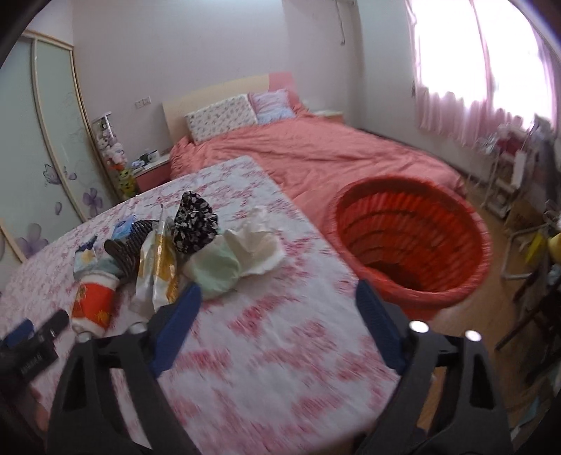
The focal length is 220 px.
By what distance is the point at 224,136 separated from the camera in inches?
72.23

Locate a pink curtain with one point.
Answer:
[473,88]

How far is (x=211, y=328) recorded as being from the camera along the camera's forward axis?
189mm

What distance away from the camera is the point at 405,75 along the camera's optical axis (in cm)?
177.2

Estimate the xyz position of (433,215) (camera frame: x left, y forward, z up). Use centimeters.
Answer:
(-31.0, 35.1, 2.6)

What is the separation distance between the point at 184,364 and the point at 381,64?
3.275m

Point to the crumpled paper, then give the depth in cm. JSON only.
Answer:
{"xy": [242, 259], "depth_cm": 22.8}

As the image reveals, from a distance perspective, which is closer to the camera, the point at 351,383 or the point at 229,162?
the point at 351,383

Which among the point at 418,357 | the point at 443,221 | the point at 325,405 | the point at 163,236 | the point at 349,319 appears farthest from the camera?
the point at 443,221

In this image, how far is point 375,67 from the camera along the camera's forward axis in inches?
82.53

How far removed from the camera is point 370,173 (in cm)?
90.2

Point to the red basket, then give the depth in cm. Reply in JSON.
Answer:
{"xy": [410, 238], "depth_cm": 41.6}

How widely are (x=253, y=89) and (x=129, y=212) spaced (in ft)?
7.121

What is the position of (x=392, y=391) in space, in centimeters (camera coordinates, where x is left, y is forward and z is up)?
(-9.0, 11.6, -12.9)

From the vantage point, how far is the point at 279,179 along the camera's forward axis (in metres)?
0.984

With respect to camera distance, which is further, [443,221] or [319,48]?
[319,48]

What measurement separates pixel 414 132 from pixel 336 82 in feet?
4.084

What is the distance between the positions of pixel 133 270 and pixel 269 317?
17.8 cm

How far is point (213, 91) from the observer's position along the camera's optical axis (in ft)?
6.081

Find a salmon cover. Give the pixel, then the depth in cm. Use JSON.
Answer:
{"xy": [316, 154], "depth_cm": 119.4}

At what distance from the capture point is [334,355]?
154 mm
